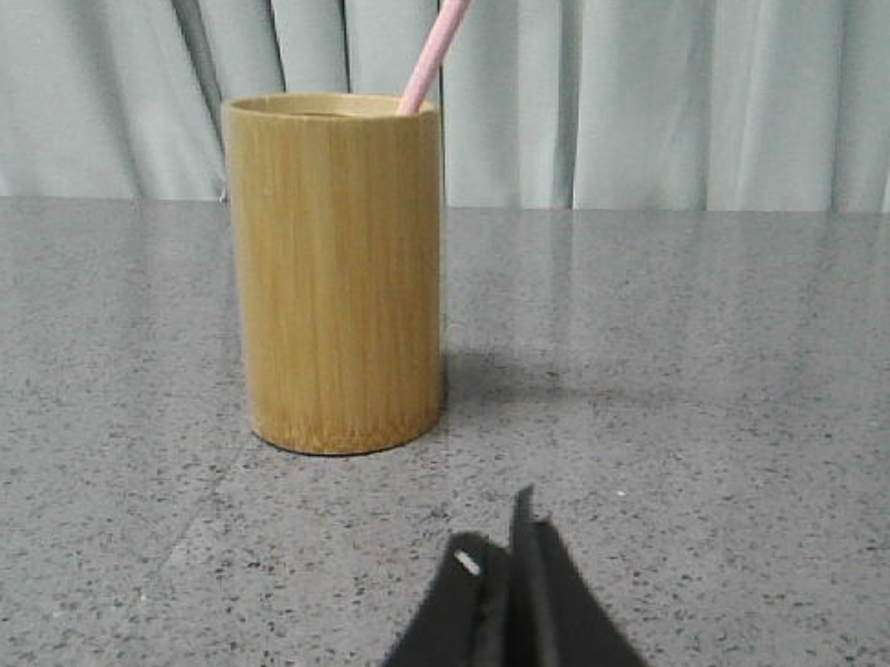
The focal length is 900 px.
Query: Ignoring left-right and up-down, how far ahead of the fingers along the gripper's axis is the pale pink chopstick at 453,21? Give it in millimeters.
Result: 239 millimeters
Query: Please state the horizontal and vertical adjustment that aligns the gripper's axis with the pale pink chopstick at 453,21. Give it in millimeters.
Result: 17 millimeters to the left, 68 millimeters up
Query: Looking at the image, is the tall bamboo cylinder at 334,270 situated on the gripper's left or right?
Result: left
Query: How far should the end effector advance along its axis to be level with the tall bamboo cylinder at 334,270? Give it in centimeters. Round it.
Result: 22 centimeters
